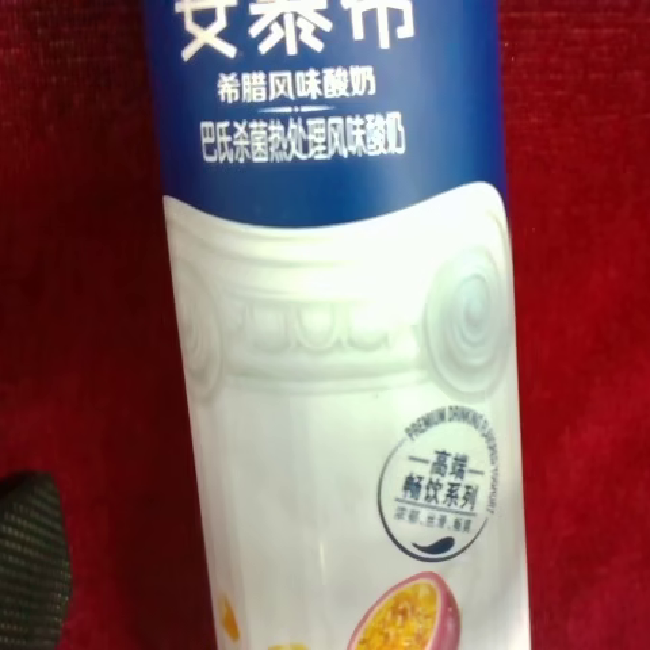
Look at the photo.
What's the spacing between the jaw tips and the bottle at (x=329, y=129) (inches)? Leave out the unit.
2.3
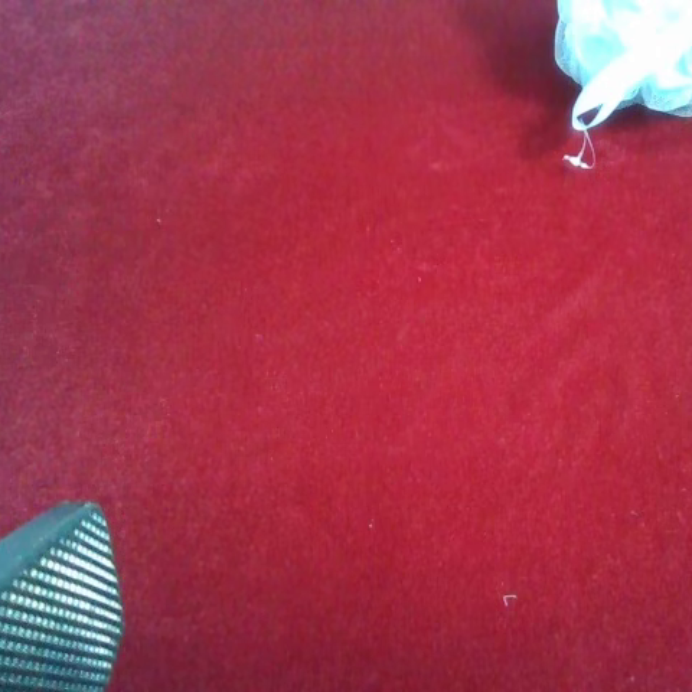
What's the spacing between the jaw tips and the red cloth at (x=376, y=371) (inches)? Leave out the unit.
11.8
